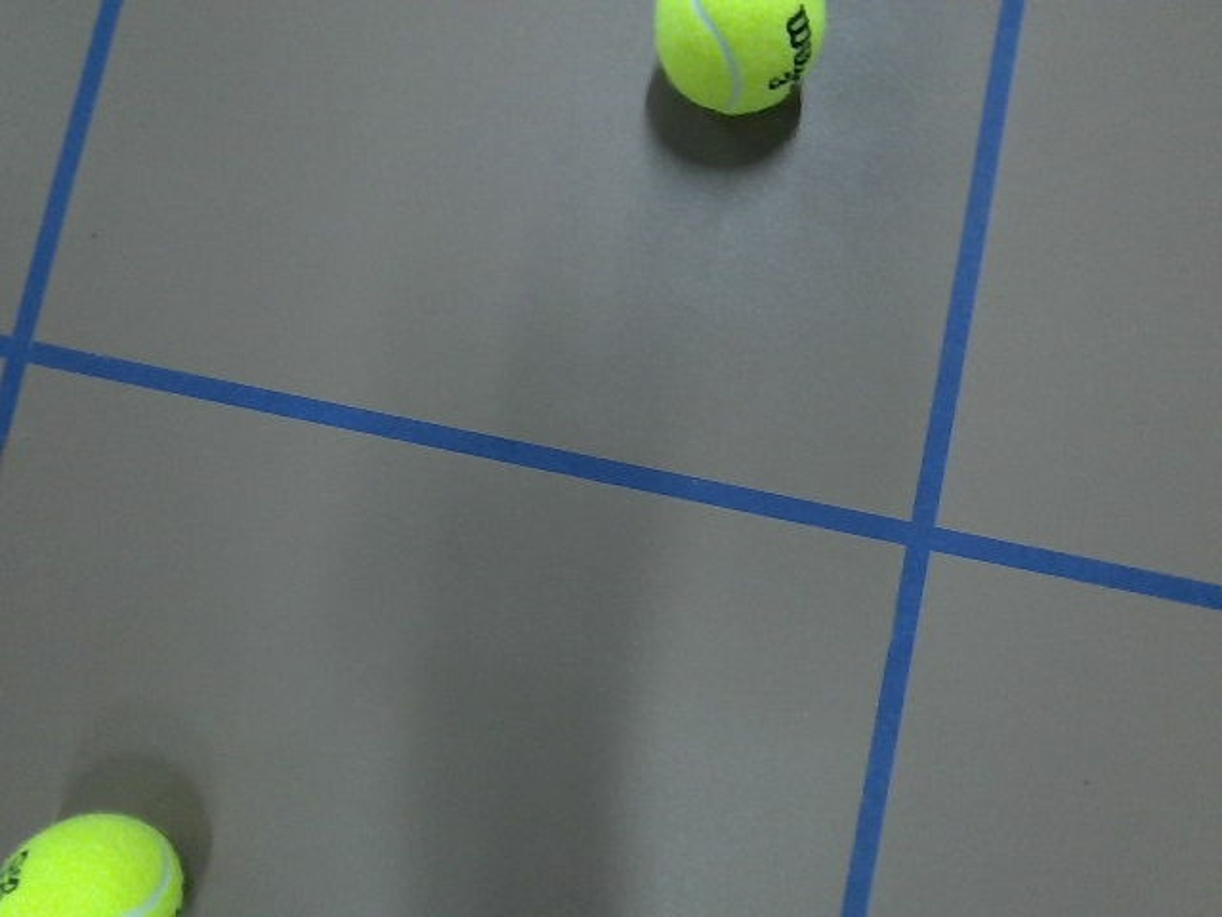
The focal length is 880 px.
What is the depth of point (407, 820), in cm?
37.0
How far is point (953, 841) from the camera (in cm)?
35.9
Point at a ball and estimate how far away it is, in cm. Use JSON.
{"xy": [736, 56], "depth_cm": 33.9}
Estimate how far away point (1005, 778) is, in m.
0.359
